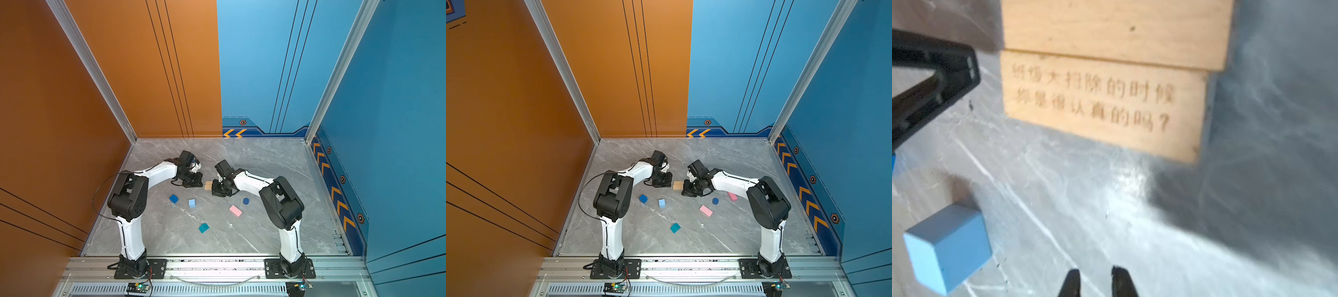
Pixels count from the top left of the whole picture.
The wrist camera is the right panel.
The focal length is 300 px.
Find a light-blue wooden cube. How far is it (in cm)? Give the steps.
Pixel: (950, 247)
Endpoints: (930, 216), (967, 277)
Size in the image = √((967 - 930)² + (277 - 216)²) = 71 px
True size ≈ 3.9 cm
Depth = focal length · true size / size in the image = 300 · 3.9 / 71 = 16.5 cm
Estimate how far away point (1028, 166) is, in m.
0.141
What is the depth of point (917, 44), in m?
0.102
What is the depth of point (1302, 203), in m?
0.084
